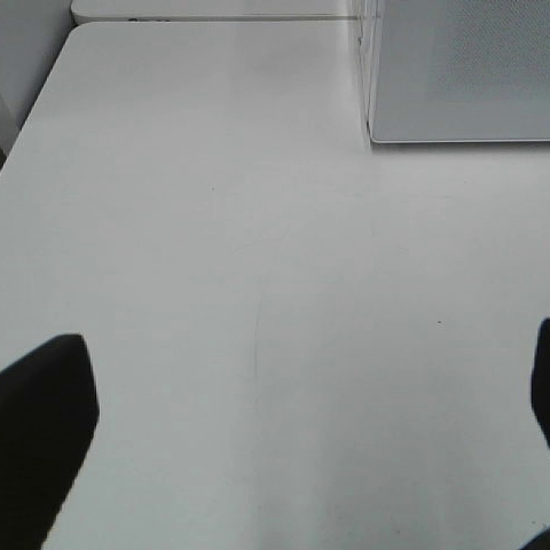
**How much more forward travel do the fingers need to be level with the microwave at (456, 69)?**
roughly 15.3 in

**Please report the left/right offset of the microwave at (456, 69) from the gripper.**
right 4.8 in

